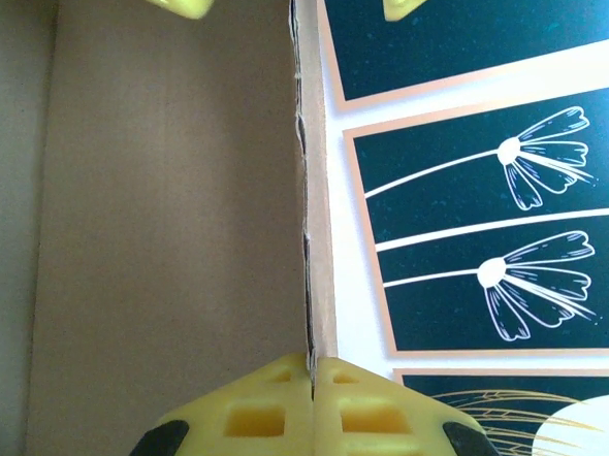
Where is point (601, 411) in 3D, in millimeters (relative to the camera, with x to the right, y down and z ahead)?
(383, 237, 521)

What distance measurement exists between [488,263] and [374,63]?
0.27 meters

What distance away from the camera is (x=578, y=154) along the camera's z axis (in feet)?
1.37

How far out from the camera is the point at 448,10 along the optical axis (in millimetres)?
404

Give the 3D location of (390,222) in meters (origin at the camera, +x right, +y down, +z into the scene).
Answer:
(0.107, -0.007, 0.507)

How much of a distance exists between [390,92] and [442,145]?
0.08 m

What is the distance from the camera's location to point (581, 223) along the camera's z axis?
442mm

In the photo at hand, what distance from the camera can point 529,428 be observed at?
22.17 inches

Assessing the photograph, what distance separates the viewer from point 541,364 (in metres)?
0.52

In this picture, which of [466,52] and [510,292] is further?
[510,292]

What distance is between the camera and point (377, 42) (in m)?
0.43

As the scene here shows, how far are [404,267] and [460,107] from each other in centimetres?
20.5

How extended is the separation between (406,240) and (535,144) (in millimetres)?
177

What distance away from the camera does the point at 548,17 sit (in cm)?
38.3

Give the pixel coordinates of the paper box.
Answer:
[172, 204]

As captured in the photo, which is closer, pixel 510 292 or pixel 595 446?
pixel 510 292

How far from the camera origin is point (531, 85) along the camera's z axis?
40.7 centimetres

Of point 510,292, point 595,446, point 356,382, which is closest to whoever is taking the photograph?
point 356,382
